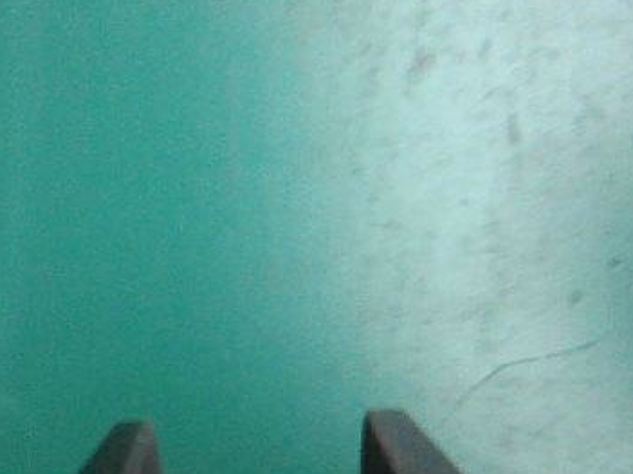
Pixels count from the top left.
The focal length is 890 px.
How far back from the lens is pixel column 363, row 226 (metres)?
0.256 metres.

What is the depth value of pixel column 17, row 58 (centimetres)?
27.4 centimetres.

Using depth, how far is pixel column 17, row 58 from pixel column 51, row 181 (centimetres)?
4.2 centimetres.

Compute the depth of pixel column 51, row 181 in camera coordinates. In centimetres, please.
26.6 centimetres.

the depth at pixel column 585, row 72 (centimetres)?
25.9 centimetres.

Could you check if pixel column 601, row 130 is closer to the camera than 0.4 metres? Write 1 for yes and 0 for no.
1

